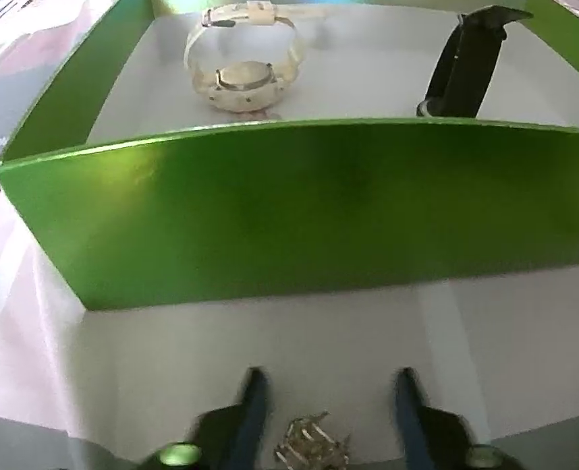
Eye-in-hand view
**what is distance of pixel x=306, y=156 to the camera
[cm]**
approx. 10.0 cm

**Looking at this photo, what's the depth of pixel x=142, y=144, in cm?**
approx. 9.2 cm

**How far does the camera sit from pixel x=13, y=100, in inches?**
approx. 10.8 in

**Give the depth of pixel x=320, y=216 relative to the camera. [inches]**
approx. 4.6 in

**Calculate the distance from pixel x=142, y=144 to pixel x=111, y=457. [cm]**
approx. 9.2 cm

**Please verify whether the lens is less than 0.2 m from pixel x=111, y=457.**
yes

